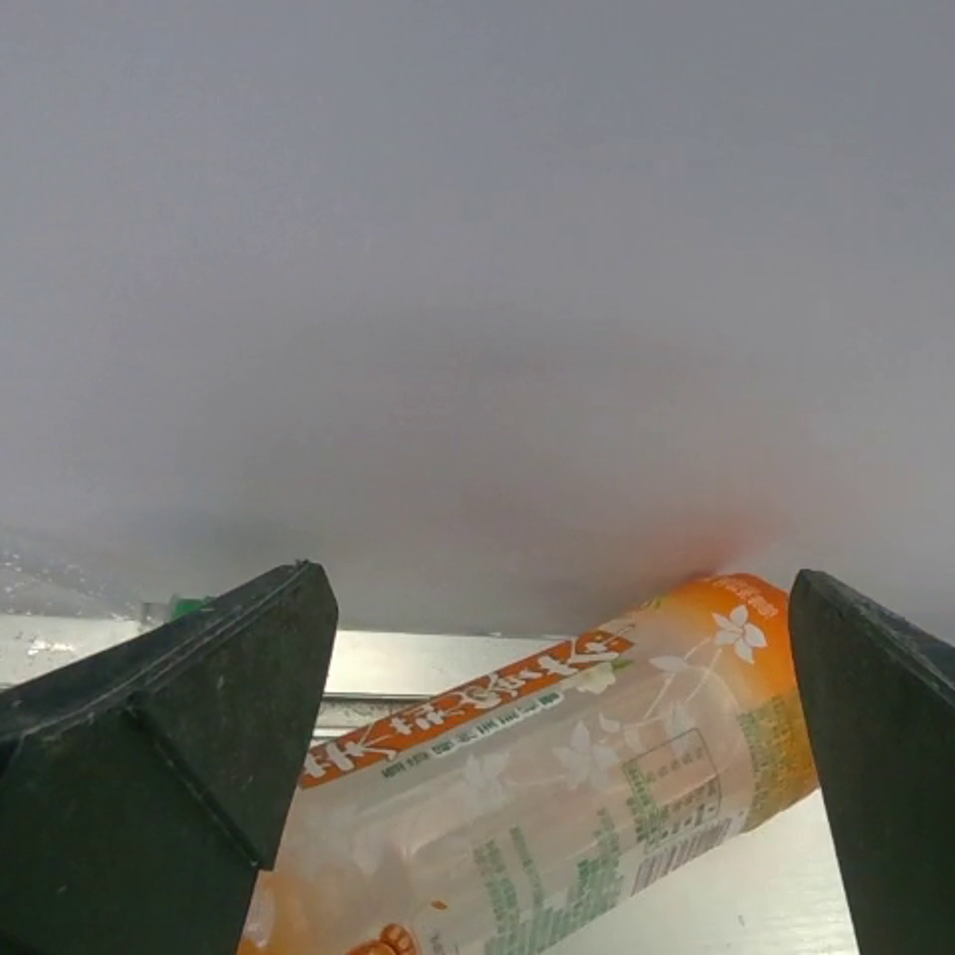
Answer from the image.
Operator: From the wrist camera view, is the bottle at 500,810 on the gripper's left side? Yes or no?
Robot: Yes.
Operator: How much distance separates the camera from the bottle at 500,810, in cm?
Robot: Around 17.4 cm.
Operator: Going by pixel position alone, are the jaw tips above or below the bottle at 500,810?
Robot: Above.
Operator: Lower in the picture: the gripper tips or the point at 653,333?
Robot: The gripper tips.
